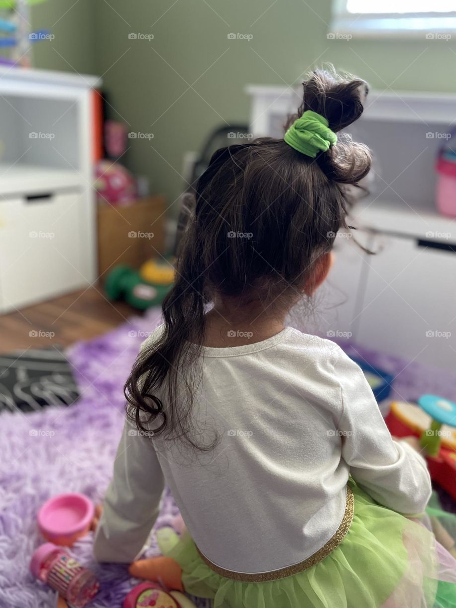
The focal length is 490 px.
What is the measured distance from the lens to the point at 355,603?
534 millimetres

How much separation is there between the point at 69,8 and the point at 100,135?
0.79m

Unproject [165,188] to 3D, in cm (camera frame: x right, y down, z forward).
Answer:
(-27, -50, 213)

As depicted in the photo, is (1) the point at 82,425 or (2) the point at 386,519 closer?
(2) the point at 386,519

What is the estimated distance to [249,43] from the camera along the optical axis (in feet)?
4.54

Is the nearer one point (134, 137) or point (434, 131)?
point (434, 131)

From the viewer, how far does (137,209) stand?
196cm

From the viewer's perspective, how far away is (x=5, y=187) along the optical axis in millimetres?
1509

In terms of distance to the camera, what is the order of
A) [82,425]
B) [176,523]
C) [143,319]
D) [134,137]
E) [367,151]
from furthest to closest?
[134,137] > [143,319] > [82,425] > [176,523] > [367,151]

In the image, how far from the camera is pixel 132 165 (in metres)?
2.16

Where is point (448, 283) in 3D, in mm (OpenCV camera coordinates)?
(550, -50, 1221)

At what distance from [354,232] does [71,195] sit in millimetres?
1067

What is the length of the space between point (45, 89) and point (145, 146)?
620mm

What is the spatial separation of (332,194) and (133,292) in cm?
124

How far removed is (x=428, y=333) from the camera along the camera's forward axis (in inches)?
48.3

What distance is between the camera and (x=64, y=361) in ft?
4.18

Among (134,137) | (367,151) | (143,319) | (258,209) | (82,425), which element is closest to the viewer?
(258,209)

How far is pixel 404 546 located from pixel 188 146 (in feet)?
5.47

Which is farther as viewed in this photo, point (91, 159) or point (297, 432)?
point (91, 159)

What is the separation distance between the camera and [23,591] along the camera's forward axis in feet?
2.25

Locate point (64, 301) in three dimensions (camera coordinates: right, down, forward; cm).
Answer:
(-57, -1, 172)

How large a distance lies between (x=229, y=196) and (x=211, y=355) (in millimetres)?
161

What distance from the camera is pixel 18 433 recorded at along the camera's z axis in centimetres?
101
